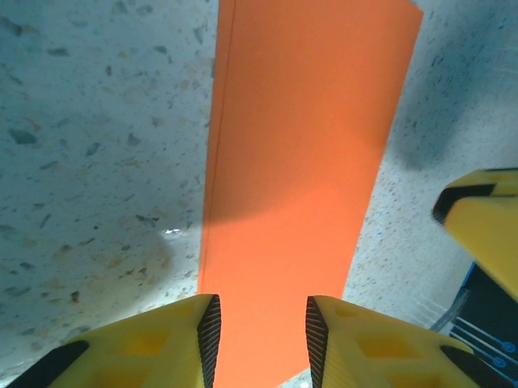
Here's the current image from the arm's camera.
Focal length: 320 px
Could you tell me how far to the left or right the orange paper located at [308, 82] is from the fingers? Reply in plain English.
=> Maybe 15 millimeters right.
Looking down the gripper's axis, how far ahead of the tips is the orange paper? Reply in plain English.
=> Roughly 44 millimeters ahead of the tips.
